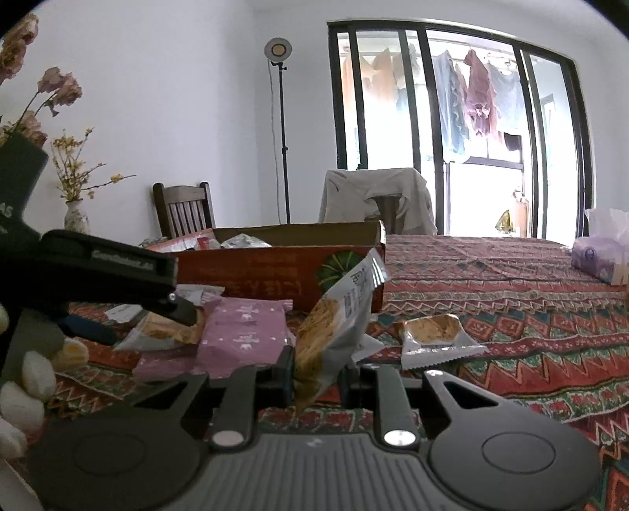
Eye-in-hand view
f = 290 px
Which lies at a shorter distance from the camera: pixel [215, 309] or pixel [393, 293]? Answer in a sentence.
The nearer to the camera, of pixel [215, 309] and pixel [393, 293], is pixel [215, 309].
Which lies at a shorter distance from the camera: the orange cardboard box at [275, 275] or pixel [189, 232]? Answer in a sentence.
The nearer to the camera, of the orange cardboard box at [275, 275] and pixel [189, 232], is the orange cardboard box at [275, 275].
Which lies at a shorter distance from the camera: pixel [444, 197] or pixel [484, 318]? Answer in a sentence.
The nearer to the camera, of pixel [444, 197] and pixel [484, 318], is pixel [484, 318].
Could you estimate how far pixel [523, 132] is from the camera, in m? Answer in a sentence.
The range from the camera to pixel [523, 132] is 2.258 m.
